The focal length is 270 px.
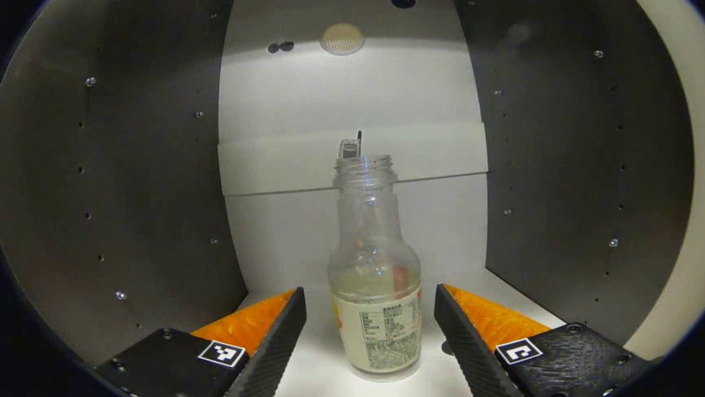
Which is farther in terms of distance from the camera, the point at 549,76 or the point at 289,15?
the point at 289,15

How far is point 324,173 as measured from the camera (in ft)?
1.023

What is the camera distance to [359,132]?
11.95 inches

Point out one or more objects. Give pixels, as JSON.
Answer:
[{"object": "cabinet", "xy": [126, 206]}]

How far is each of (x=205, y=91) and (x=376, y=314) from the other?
0.313m

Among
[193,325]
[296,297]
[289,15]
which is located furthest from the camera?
[289,15]

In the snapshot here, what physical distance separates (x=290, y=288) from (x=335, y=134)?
9.59 inches

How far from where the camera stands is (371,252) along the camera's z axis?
0.149 metres

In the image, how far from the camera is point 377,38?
0.286 m

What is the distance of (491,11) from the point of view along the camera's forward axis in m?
0.204

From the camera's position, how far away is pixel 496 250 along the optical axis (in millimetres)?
316

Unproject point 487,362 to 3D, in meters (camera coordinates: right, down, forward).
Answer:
(0.044, 0.067, 0.064)

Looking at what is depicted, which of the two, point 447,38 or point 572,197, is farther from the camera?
point 447,38

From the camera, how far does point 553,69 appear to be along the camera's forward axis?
0.156 meters

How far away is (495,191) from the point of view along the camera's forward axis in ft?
1.001

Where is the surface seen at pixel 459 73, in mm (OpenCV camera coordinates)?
(145, -194, 297)

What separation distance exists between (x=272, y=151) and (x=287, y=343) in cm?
25.3

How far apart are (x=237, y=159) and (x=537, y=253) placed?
37.8 centimetres
